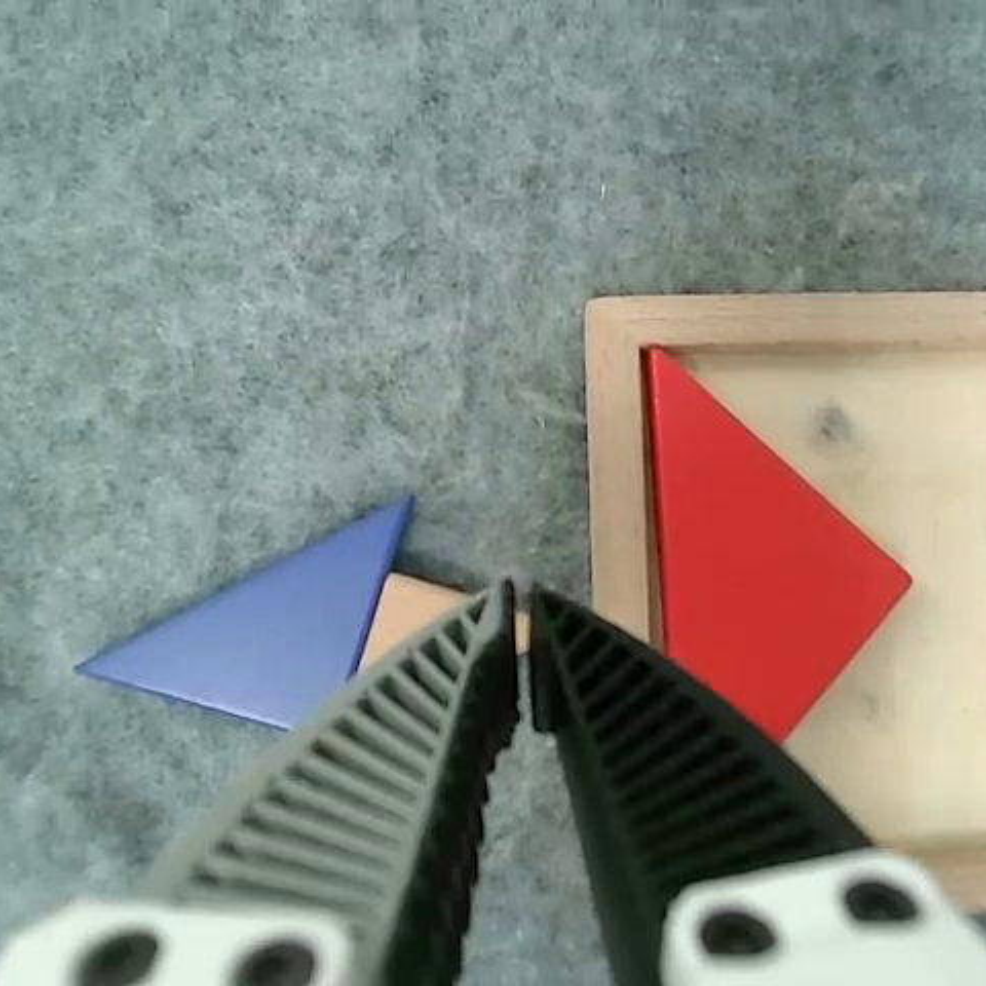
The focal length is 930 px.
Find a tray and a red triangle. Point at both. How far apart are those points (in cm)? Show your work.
Tray: at (615, 514), depth ~ 16.0 cm
Red triangle: at (750, 547), depth ~ 15.9 cm
Offset in the image plane ~ 2.4 cm
Depth offset = 16.0 - 15.9 = 0.1 cm
Distance = sqrt(offset in the image plane**2 + depth offset**2) = sqrt(2.4**2 + 0.1**2) = 2.4 cm
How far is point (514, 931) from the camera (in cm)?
16.4
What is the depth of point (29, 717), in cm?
15.8
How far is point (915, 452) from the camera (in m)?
0.167
